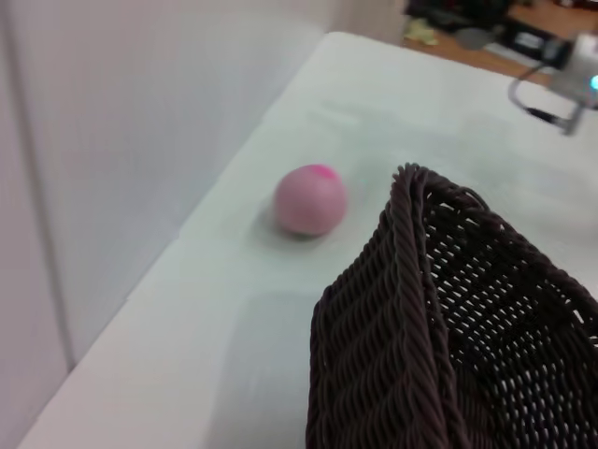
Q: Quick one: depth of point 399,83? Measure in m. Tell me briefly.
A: Point 399,83 appears at a camera distance of 0.735 meters.
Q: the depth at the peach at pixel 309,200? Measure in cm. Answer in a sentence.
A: The z-distance from the camera to the peach at pixel 309,200 is 47.8 centimeters.
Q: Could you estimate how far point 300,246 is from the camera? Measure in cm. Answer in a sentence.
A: From the viewpoint of this photo, point 300,246 is 50.5 centimeters away.
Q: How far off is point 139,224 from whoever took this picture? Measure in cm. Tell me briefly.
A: Point 139,224 is at a depth of 42.1 centimeters.
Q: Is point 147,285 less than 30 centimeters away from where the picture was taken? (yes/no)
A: no
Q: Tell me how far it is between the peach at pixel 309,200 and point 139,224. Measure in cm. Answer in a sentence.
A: In the real scene, the peach at pixel 309,200 and point 139,224 are separated by 14.1 centimeters, point to point.
